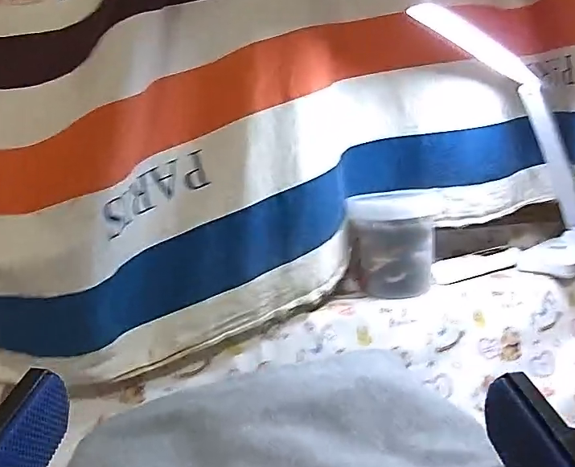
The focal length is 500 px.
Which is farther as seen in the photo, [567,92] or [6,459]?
[567,92]

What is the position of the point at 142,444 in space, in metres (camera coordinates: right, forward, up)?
(-0.111, 0.344, -0.163)

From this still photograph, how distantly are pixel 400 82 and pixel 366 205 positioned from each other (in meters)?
0.154

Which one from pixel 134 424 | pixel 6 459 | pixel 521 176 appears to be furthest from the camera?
pixel 521 176

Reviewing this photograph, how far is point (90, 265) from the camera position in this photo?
0.386 meters

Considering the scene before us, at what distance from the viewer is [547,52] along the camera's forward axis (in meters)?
0.528

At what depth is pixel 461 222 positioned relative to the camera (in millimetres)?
565

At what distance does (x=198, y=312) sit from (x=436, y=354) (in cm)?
24.9

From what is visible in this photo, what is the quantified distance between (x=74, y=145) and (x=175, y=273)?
0.150 metres

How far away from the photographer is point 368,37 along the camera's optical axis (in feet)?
1.743

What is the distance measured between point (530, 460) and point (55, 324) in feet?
1.323

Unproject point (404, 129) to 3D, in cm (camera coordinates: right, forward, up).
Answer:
(13.7, 55.8, 12.2)

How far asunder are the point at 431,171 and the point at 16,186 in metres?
0.442

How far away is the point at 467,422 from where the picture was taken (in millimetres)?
323

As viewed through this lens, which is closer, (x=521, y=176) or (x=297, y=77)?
(x=297, y=77)

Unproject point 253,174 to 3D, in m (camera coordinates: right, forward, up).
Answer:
(-0.031, 0.457, 0.055)

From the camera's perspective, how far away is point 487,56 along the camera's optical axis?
0.450 meters

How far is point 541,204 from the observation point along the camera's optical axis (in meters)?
0.635

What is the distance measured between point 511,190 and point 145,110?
1.432 ft

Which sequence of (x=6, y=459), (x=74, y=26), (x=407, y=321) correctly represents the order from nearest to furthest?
(x=6, y=459), (x=74, y=26), (x=407, y=321)

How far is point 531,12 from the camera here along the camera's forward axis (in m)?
0.533

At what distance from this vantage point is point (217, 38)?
0.444 meters

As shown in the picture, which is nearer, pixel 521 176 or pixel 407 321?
pixel 407 321
